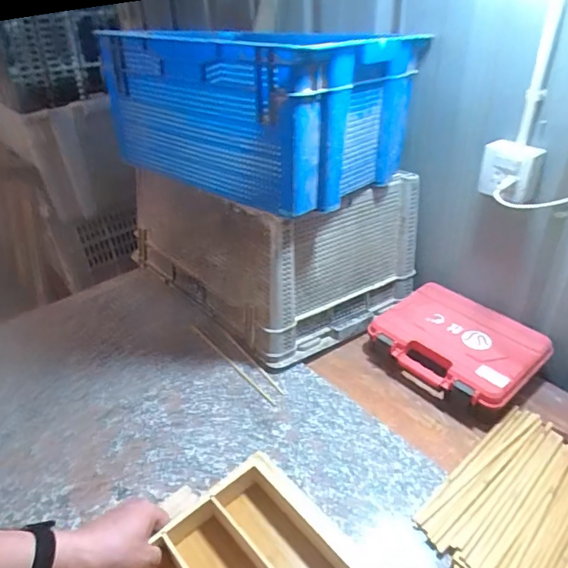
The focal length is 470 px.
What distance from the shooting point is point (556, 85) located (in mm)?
721

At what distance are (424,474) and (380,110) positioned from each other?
61.8cm

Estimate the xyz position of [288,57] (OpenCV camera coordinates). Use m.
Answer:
(0.005, -0.285, 0.591)

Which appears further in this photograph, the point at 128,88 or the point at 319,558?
the point at 128,88

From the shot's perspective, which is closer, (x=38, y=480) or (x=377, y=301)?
(x=38, y=480)

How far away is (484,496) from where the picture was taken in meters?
0.70

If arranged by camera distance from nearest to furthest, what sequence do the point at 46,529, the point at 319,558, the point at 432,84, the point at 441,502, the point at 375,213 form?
the point at 46,529, the point at 319,558, the point at 441,502, the point at 432,84, the point at 375,213

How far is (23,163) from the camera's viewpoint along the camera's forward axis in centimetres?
143.7

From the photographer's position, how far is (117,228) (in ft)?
5.00

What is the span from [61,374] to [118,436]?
0.919 feet

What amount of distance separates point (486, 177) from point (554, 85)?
0.551 ft

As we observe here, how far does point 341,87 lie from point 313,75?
93 millimetres

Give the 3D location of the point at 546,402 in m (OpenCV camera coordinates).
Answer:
(0.487, 0.219, 0.877)

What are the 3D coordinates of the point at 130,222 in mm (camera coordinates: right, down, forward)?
(-488, -195, 1497)

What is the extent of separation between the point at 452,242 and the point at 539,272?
0.19 m

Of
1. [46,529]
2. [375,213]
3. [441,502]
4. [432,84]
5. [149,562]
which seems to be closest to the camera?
[46,529]

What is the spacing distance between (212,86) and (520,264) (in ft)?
2.19

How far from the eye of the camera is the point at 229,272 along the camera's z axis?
99.3 centimetres

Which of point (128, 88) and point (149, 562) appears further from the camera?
point (128, 88)

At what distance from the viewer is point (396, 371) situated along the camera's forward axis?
93.6cm

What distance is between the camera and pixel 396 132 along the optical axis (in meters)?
0.86

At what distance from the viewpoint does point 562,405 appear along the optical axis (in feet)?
2.81

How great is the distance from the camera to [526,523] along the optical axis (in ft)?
2.18
